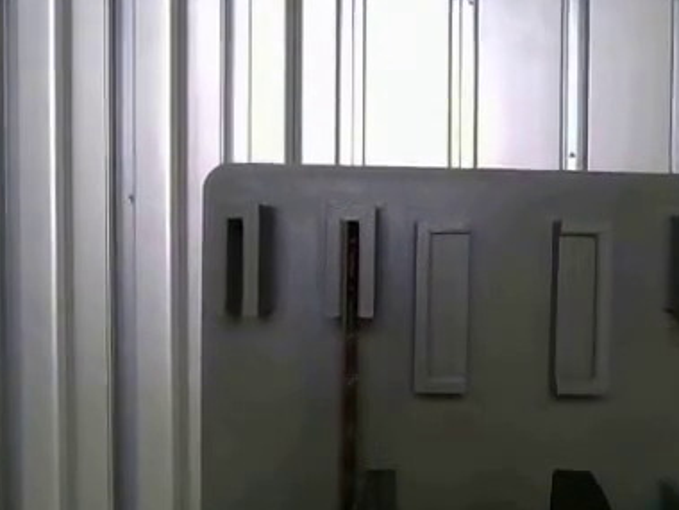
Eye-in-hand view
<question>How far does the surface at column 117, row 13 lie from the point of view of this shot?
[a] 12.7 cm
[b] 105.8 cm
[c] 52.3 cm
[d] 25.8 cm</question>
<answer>d</answer>
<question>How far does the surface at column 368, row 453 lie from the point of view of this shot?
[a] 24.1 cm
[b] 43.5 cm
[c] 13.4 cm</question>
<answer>a</answer>
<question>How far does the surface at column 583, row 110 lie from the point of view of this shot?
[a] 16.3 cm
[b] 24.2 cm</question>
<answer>b</answer>
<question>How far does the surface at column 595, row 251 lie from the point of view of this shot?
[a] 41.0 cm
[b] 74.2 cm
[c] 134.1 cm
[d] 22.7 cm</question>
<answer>d</answer>
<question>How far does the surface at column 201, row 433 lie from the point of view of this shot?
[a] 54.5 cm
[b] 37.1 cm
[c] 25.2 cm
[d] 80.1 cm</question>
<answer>c</answer>
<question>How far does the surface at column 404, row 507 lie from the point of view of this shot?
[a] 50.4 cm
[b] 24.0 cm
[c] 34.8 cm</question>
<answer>b</answer>
